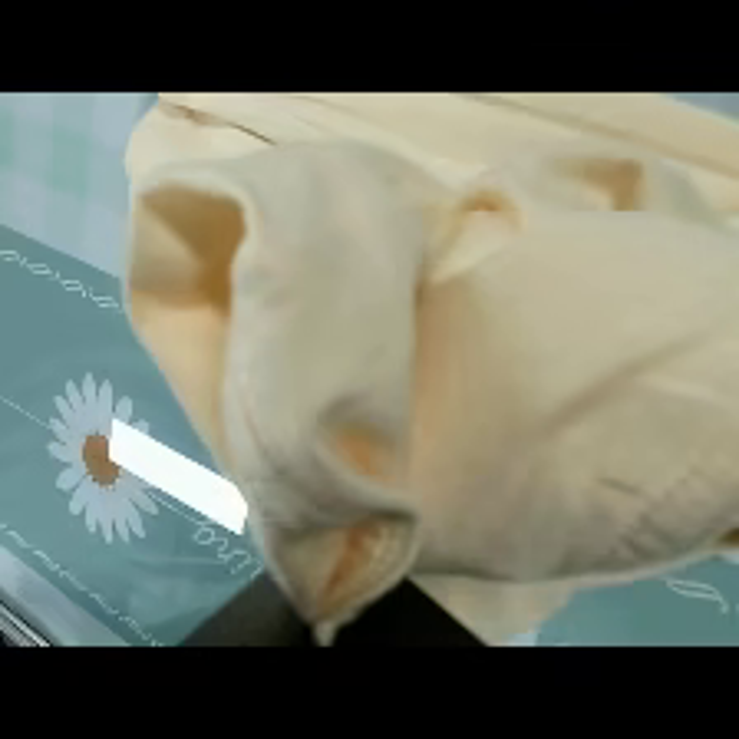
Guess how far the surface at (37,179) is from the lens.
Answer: 54.4 centimeters.
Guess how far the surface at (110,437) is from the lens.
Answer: 55.3 centimeters.
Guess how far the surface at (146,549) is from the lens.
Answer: 55.2 centimeters.
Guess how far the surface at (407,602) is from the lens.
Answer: 14.9 centimeters.
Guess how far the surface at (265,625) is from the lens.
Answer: 13.8 centimeters.
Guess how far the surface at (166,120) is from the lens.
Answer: 45.4 centimeters.
